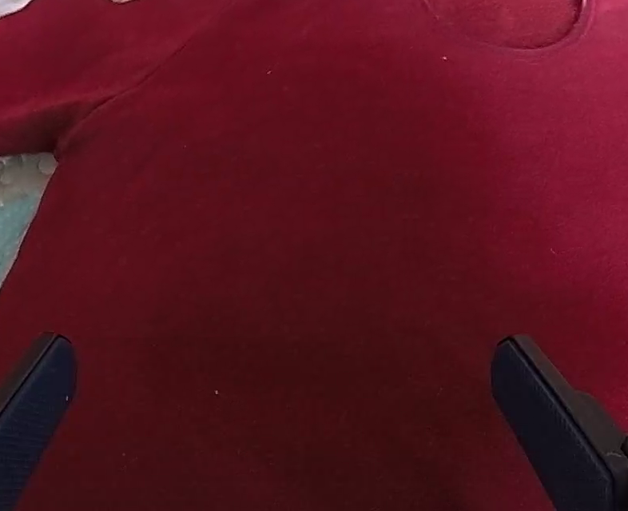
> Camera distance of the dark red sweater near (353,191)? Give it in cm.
17.8
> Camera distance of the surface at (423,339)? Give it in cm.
14.9
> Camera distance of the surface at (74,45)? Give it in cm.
23.4
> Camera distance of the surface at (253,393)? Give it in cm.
14.5
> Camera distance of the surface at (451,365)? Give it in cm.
14.4
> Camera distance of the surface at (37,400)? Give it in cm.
8.8
